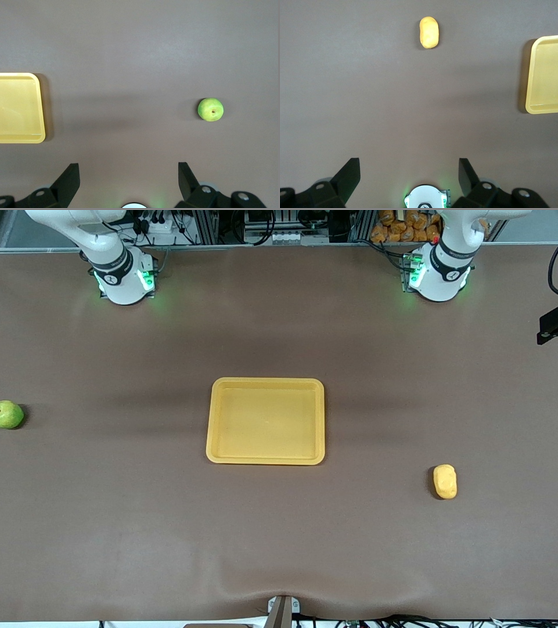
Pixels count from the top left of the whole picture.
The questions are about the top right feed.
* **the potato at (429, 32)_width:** 61 millimeters
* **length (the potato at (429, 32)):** 92 millimeters
